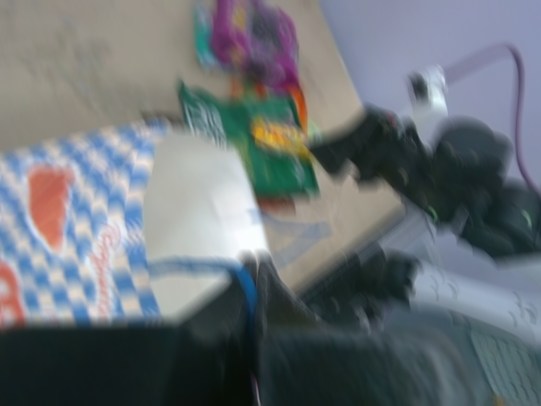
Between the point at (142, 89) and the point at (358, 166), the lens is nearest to the point at (358, 166).
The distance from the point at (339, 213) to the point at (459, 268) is 38 cm.
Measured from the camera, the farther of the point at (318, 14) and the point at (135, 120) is the point at (318, 14).
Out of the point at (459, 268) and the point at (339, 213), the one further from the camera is the point at (459, 268).
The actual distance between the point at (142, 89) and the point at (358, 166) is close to 37 cm.
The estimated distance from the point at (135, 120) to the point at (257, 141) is 20 cm.
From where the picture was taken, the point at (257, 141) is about 55 cm away.
